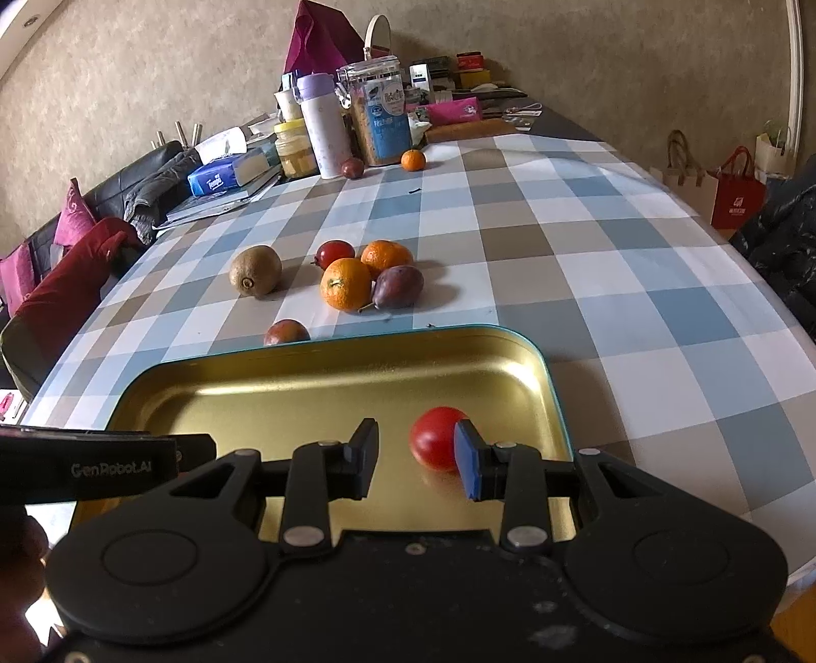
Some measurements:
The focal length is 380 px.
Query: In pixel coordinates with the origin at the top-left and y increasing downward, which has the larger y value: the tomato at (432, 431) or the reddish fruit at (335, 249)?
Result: The tomato.
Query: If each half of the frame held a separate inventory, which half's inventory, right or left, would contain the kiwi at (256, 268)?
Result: Left.
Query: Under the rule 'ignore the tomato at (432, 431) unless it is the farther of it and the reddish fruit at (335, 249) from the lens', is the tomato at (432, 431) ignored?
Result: Yes.
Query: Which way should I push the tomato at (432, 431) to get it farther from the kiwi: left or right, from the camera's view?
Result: Right.
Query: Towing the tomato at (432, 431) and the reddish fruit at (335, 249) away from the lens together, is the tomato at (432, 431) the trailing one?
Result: Yes.
